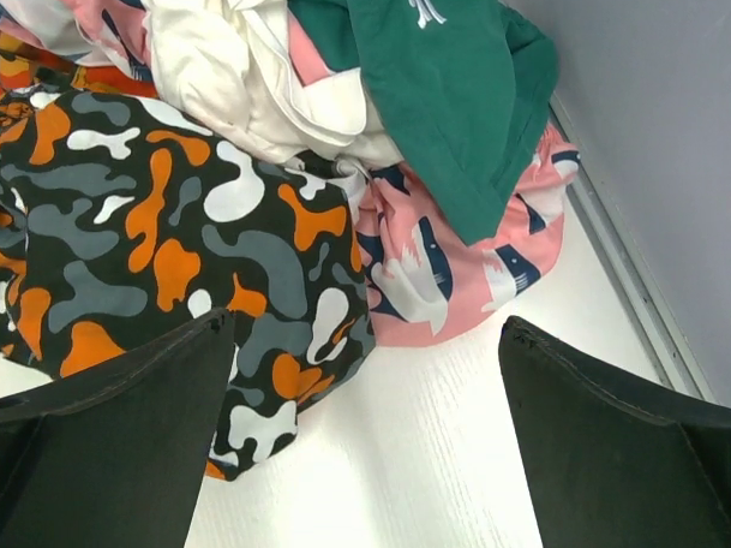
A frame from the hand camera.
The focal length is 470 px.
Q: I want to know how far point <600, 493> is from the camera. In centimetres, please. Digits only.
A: 8.4
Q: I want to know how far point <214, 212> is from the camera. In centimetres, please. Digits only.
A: 27.4
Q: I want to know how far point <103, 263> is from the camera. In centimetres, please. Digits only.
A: 26.2
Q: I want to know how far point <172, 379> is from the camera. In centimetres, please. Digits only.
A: 10.6
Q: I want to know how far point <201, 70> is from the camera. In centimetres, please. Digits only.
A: 30.3
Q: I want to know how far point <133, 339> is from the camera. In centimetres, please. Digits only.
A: 26.2
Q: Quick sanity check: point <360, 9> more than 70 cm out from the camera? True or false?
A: false
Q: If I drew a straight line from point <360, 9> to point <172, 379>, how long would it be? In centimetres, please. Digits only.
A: 28.6
